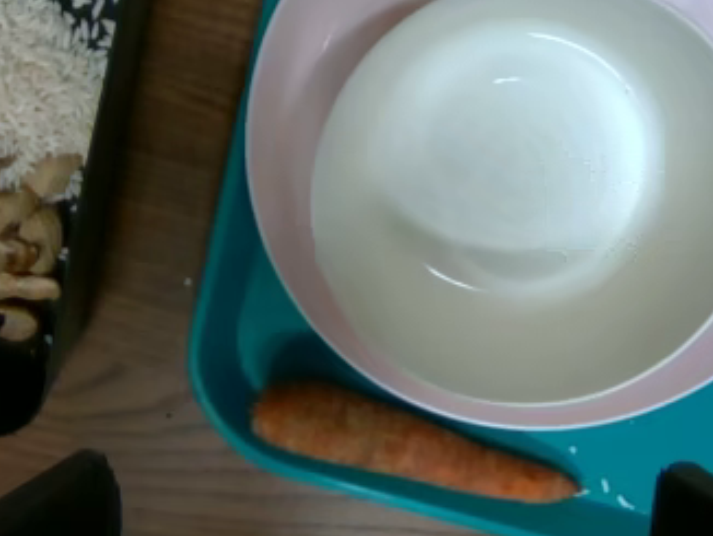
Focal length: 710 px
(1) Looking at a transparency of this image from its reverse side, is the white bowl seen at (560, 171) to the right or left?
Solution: Left
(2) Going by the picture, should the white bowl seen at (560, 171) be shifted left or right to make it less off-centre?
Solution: Left
